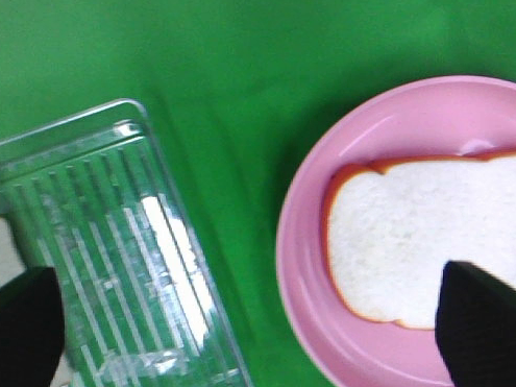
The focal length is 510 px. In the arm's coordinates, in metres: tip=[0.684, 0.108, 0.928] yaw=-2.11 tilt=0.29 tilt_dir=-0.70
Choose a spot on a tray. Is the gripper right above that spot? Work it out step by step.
Tray: at (80, 185)
Where the gripper would land: (227, 189)
Gap right in the image ≈ -0.091 m
Gap up in the image ≈ 0.002 m
Image right, in the arm's axes = (cos(yaw), sin(yaw)) = (cos(-2.11), sin(-2.11)) = (-0.513, -0.858)
Image up, in the arm's axes = (-sin(yaw), cos(yaw)) = (0.858, -0.513)
Move = gap right × image right + gap up × image up = -0.091 × (-0.513, -0.858) + 0.002 × (0.858, -0.513) = (0.048, 0.077) m
New position = tip + move = (0.684, 0.108) + (0.048, 0.077) = (0.732, 0.185) m
Length of the move = √(0.048² + 0.077²) = 0.091 m
Lined up (within 0.02 m)? 0.091 ≥ 0.02, so no
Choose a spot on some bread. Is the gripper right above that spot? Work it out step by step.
Bread: at (402, 216)
Where the gripper would land: (227, 189)
Gap right in the image ≈ 0.103 m
Gap up in the image ≈ -0.012 m
Image right, in the arm's axes = (cos(yaw), sin(yaw)) = (cos(-2.11), sin(-2.11)) = (-0.513, -0.858)
Image up, in the arm's axes = (-sin(yaw), cos(yaw)) = (0.858, -0.513)
Move = gap right × image right + gap up × image up = 0.103 × (-0.513, -0.858) + (-0.012) × (0.858, -0.513) = (-0.063, -0.082) m
New position = tip + move = (0.684, 0.108) + (-0.063, -0.082) = (0.621, 0.026) m
Length of the move = √((-0.063)² + (-0.082)²) = 0.103 m
Lined up (within 0.02 m)? 0.103 ≥ 0.02, so no
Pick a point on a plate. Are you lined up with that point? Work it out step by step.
Plate: at (389, 365)
Where the gripper would land: (227, 189)
Gap right in the image ≈ 0.101 m
Gap up in the image ≈ -0.106 m
Image right, in the arm's axes = (cos(yaw), sin(yaw)) = (cos(-2.11), sin(-2.11)) = (-0.513, -0.858)
Image up, in the arm's axes = (-sin(yaw), cos(yaw)) = (0.858, -0.513)
Move = gap right × image right + gap up × image up = 0.101 × (-0.513, -0.858) + (-0.106) × (0.858, -0.513) = (-0.143, -0.032) m
New position = tip + move = (0.684, 0.108) + (-0.143, -0.032) = (0.541, 0.076) m
Length of the move = √((-0.143)² + (-0.032)²) = 0.147 m
Lined up (within 0.02 m)? 0.147 ≥ 0.02, so no
